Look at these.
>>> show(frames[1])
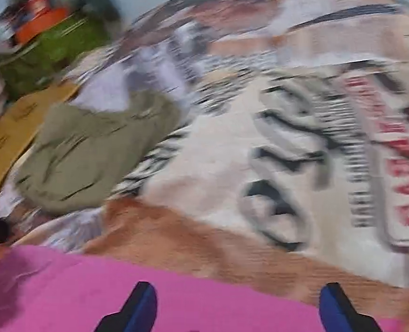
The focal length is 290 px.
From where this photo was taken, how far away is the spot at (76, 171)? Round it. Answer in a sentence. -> Relative to the camera, the spot at (76, 171) sits at a depth of 39 cm.
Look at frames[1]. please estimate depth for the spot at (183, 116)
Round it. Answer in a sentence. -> Along the camera's viewing axis, the spot at (183, 116) is 39 cm out.
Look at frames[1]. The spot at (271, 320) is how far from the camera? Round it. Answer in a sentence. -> Relative to the camera, the spot at (271, 320) sits at a depth of 16 cm.
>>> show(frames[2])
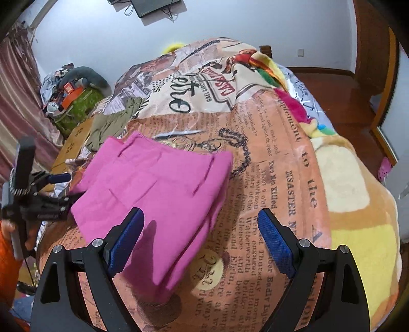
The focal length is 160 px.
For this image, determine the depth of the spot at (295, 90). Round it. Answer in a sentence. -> The distance between the camera and the spot at (295, 90) comes out to 31 cm.
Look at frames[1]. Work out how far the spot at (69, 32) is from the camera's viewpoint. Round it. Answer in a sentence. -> The distance between the lens and the spot at (69, 32) is 135 cm.
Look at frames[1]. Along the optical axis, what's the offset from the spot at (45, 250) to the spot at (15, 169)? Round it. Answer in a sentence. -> The range offset of the spot at (15, 169) beyond the spot at (45, 250) is 23 cm.
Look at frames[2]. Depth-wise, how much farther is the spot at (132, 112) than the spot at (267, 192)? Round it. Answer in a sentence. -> The spot at (132, 112) is farther from the camera than the spot at (267, 192) by 26 cm.
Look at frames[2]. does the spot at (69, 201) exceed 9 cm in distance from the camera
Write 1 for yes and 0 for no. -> 1
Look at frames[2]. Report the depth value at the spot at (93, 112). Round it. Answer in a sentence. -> The distance between the camera and the spot at (93, 112) comes out to 92 cm.
